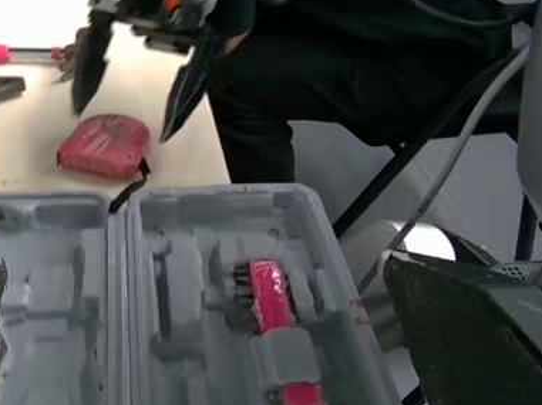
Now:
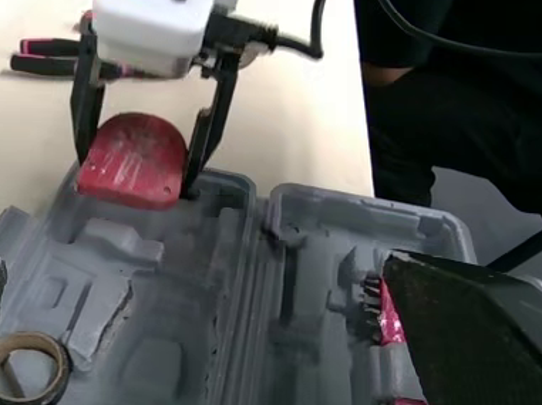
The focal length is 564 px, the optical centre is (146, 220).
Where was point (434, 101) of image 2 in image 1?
[275, 61]
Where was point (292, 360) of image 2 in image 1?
[180, 373]
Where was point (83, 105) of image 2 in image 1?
moved
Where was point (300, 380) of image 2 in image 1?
[191, 391]
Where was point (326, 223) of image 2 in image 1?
[188, 221]
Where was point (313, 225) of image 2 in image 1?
[176, 225]
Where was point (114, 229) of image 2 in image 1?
out of view
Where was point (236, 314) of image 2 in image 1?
[116, 342]
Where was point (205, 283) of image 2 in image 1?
[79, 316]
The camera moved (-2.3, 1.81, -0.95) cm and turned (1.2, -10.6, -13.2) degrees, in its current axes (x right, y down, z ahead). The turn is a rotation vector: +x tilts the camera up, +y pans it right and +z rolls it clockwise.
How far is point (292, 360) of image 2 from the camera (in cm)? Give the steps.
Match in image 1: (180, 373)
Lens distortion: small
Corrected for the turn = (180, 373) rotated by (-1.2, 10.6, 13.2) degrees = (248, 405)
Parallax in y = 405 − 360 = 45 px
Pixels from centre = 405 − 220 = 185 px
Depth = (focal length × move down − pixels from centre × move ahead) ÷ parallax = (564 × 1.81 − 185 × (-0.95)) ÷ 45 = (1020.84 − (-175.75)) ÷ 45 = 1196.59 ÷ 45 = 26.6 cm
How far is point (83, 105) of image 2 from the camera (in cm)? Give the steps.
Match in image 1: it moved, so can't triangulate
Estimated depth ≈ 30.8 cm
